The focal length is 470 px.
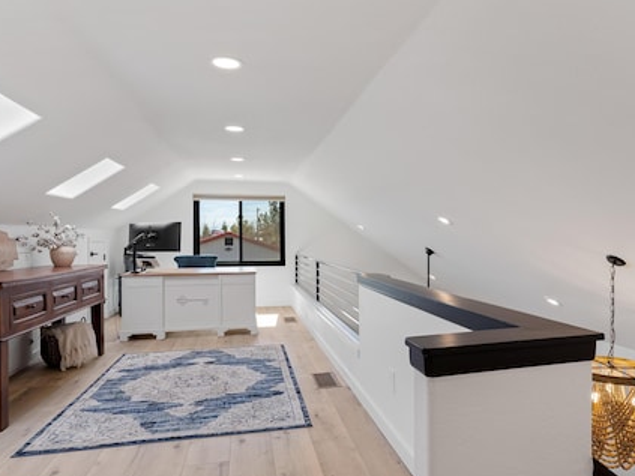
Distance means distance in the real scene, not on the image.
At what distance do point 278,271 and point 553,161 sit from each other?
19.9 ft

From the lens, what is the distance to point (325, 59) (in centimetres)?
239

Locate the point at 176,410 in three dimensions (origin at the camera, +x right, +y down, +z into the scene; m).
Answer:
(-0.89, 1.11, 3.09)

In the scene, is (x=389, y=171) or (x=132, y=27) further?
(x=389, y=171)

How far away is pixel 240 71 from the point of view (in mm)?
2633

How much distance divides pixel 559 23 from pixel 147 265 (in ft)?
21.0

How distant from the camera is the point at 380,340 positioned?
2.57 m

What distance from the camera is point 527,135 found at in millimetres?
1955

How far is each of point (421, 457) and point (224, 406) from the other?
2345 millimetres

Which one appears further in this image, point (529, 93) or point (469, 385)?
point (529, 93)

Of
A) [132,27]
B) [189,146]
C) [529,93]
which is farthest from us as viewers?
[189,146]

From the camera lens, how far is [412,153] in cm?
300

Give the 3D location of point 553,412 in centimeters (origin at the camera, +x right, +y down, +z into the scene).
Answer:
(58, 42, 108)

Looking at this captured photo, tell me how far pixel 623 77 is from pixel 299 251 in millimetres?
6606

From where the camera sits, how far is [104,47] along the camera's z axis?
2.34m

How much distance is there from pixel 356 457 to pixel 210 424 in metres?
0.96

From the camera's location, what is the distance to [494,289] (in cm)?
456

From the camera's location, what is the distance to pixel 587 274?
2744mm

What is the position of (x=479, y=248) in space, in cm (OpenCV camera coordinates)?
(134, 9, 372)

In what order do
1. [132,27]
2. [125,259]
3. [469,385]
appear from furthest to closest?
[125,259] > [132,27] > [469,385]

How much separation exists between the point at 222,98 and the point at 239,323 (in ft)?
9.47

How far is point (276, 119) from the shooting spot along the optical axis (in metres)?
3.67

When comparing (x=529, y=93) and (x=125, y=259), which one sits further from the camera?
(x=125, y=259)
